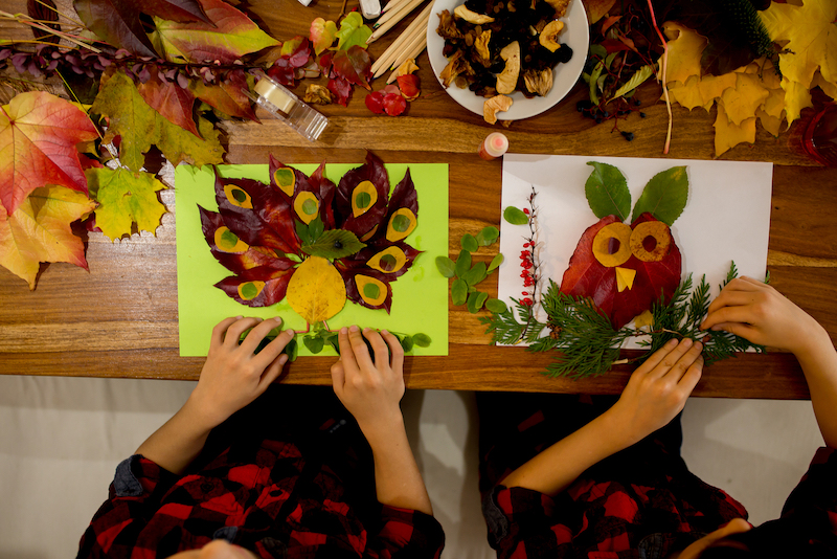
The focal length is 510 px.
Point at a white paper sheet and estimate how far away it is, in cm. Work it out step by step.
Position in the image: (695, 231)
Edges: (502, 208), (768, 215)
Size in pixels = √((768 - 502)² + (215 - 208)²) = 266 px
Real size ≈ 29.9 cm
Depth = focal length · real size / size in pixels = 510 · 29.9 / 266 = 57.3 cm
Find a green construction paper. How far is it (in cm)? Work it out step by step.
Position in the image: (407, 289)
Edges: (177, 260), (434, 266)
Size in pixels = √((434 - 177)² + (266 - 260)²) = 257 px
Real size ≈ 29.0 cm
Depth = focal length · real size / size in pixels = 510 · 29.0 / 257 = 57.5 cm
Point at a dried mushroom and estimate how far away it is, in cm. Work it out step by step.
Position in the image: (510, 68)
Edges: (505, 92), (515, 41)
Size in pixels = √((515 - 505)² + (92 - 41)²) = 52 px
Real size ≈ 5.3 cm
Depth = focal length · real size / size in pixels = 510 · 5.3 / 52 = 52.0 cm
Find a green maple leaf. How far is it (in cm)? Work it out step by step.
Position in the image: (151, 128)
Edges: (96, 98), (220, 162)
Size in pixels = √((220 - 96)² + (162 - 98)²) = 140 px
Real size ≈ 14.4 cm
Depth = focal length · real size / size in pixels = 510 · 14.4 / 140 = 52.5 cm
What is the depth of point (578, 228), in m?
0.581
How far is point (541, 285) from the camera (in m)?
0.582
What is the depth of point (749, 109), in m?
0.549
